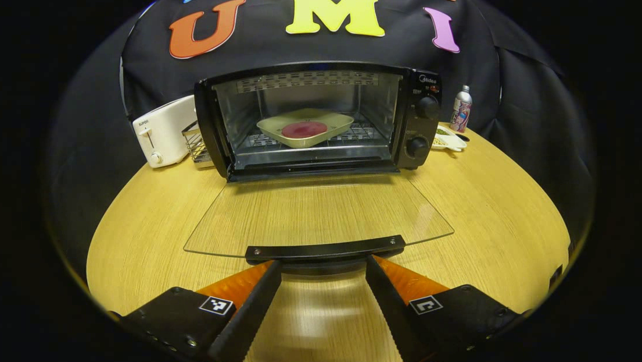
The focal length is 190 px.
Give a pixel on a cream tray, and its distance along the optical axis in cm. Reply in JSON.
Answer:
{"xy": [336, 122], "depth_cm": 31.0}

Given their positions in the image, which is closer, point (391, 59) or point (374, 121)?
point (374, 121)

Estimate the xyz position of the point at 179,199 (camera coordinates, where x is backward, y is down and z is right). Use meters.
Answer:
(-0.258, 0.037, -0.250)

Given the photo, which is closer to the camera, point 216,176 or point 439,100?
point 439,100

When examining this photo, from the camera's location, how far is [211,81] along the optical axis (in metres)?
0.171

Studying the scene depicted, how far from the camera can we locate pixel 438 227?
20.1cm

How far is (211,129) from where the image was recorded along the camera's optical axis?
0.211m

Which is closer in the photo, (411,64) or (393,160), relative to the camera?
(393,160)

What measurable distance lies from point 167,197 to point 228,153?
179mm

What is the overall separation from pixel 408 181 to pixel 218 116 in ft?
1.006

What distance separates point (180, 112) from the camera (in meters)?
0.327

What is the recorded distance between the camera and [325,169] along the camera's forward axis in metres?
0.274

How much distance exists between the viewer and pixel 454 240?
0.593 feet

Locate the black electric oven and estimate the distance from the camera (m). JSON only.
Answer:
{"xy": [420, 114], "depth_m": 0.210}

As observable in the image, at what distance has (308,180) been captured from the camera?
0.951 feet

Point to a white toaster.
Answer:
(164, 131)

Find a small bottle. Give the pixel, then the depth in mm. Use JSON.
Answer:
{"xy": [462, 108], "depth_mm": 400}

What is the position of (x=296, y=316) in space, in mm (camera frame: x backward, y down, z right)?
(-126, 141, -24)

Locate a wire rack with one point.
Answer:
(196,143)

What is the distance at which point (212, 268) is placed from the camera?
16.4 centimetres

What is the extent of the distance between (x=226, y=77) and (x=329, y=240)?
256 mm
